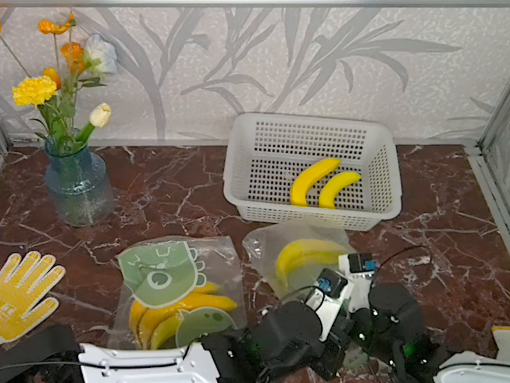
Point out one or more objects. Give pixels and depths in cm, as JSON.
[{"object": "artificial flower bouquet", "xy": [54, 93], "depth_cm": 87.9}, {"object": "yellow work glove", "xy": [17, 301], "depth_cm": 95.8}, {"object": "blue glass vase", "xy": [78, 185], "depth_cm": 100.3}]
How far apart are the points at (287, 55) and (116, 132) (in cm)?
46.0
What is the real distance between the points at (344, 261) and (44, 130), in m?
0.579
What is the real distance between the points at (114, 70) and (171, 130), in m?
0.250
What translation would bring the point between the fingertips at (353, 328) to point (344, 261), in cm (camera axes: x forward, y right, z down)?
3.5, -0.5, -9.6
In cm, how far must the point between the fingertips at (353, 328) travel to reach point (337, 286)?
14.0
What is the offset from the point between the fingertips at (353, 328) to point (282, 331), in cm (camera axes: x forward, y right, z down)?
-19.0, -13.0, -4.9
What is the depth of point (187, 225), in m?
1.086
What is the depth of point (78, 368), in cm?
47.0
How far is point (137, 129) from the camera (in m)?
1.247
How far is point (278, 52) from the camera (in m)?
1.089
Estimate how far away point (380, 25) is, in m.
1.044
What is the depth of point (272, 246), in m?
0.964
